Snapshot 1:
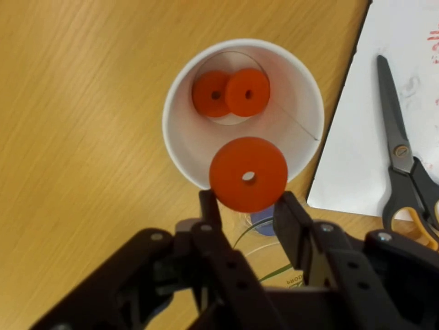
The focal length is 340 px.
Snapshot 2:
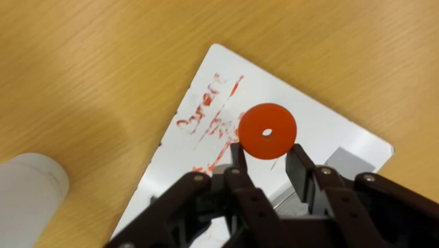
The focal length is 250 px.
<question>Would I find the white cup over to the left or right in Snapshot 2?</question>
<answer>left</answer>
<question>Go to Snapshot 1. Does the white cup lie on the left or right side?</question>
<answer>right</answer>
